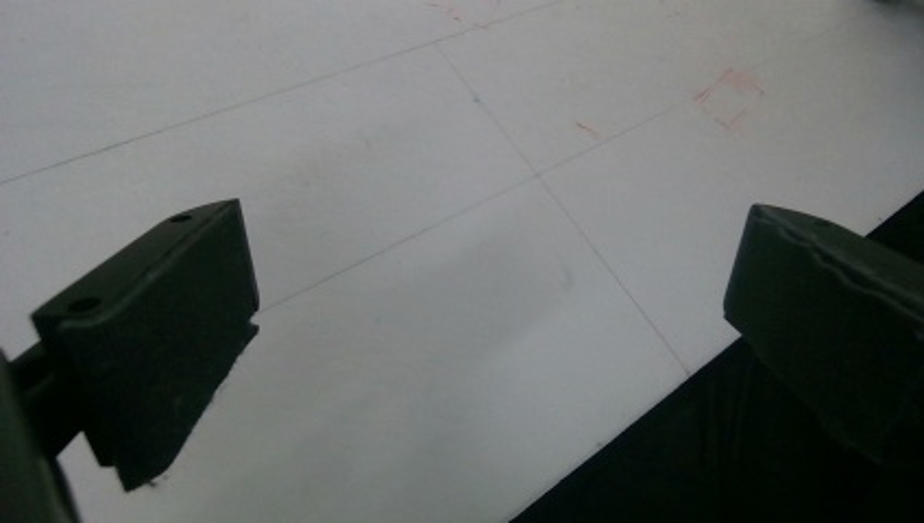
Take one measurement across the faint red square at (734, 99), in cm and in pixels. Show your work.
Physical size: about 2.6 cm
Edge pixels: (715, 82), (749, 112)
Apparent size = sqrt((749 - 715)^2 + (112 - 82)^2) = 45 px
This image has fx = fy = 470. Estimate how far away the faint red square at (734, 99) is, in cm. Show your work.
Depth = focal length * physical size / apparent size = 470 * 2.6 / 45 = 27.2 cm
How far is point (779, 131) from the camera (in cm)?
26.1
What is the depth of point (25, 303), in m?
0.161
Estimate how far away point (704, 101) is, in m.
0.261
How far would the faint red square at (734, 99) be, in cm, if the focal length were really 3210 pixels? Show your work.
Depth = focal length * physical size / apparent size = 3210 * 2.6 / 45 = 185.5 cm
